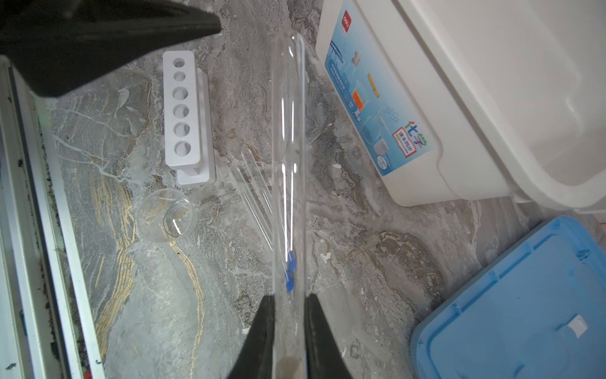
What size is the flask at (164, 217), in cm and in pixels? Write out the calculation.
Actual span ≈ 6.3 cm
Opposite edges: (153, 192), (175, 240)
Apparent span = √((175 - 153)² + (240 - 192)²) = 53 px
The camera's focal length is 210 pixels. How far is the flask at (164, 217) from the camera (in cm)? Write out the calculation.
Depth = focal length × actual span / apparent span = 210 × 6.3 / 53 = 25.0 cm
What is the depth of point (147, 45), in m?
0.092
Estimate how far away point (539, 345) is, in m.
0.275
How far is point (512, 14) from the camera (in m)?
0.262
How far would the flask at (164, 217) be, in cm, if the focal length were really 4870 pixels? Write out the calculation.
Depth = focal length × actual span / apparent span = 4870 × 6.3 / 53 = 578.9 cm
